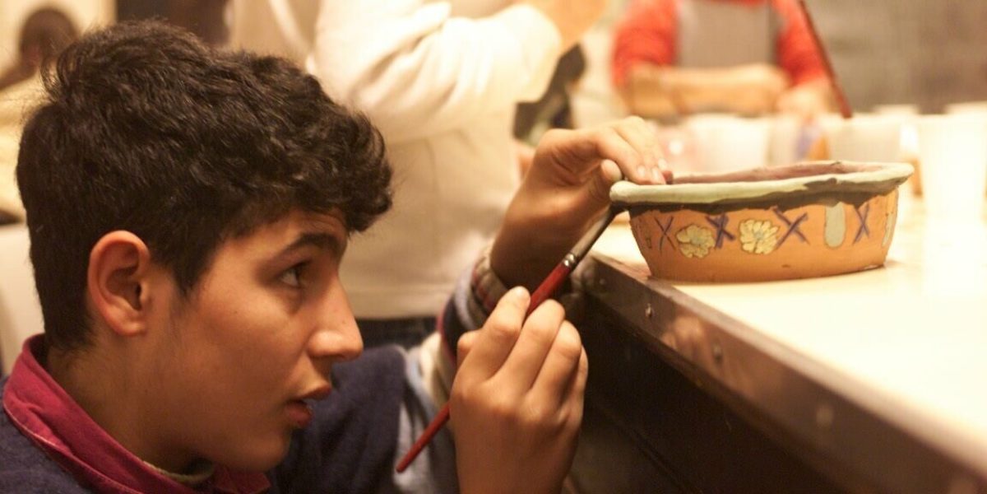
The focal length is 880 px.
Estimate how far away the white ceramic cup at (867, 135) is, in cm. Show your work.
Opposite edges: (825, 137), (900, 139)
True size ≈ 8.8 cm
Size in pixels = √((900 - 825)² + (139 - 137)²) = 75 px
Distance = focal length · true size / size in pixels = 880 · 8.8 / 75 = 103.3 cm
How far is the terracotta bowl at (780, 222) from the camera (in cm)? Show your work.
Opposite edges: (609, 199), (913, 171)
True size ≈ 20.8 cm
Size in pixels = √((913 - 609)² + (199 - 171)²) = 305 px
Distance = focal length · true size / size in pixels = 880 · 20.8 / 305 = 60.0 cm
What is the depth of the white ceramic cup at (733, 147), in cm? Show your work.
Opposite edges: (685, 126), (770, 126)
True size ≈ 12.8 cm
Size in pixels = 770 - 685 = 85 px
Distance = focal length · true size / size in pixels = 880 · 12.8 / 85 = 132.5 cm
